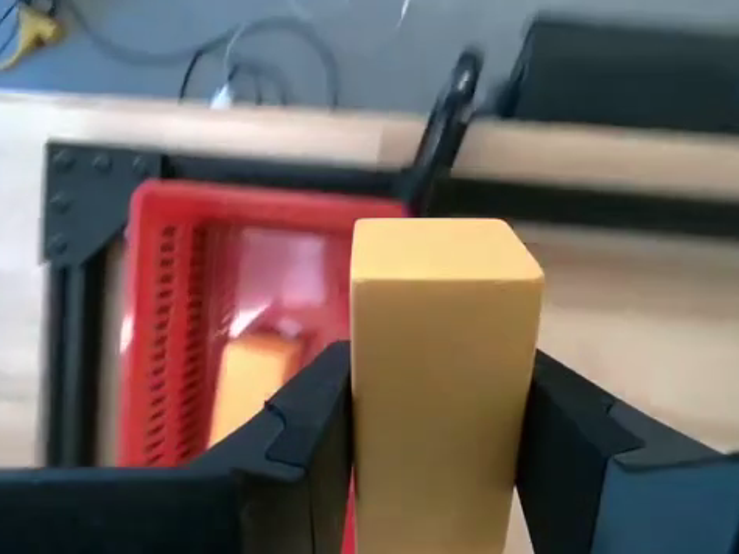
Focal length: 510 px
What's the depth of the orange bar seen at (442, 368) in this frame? 80 mm
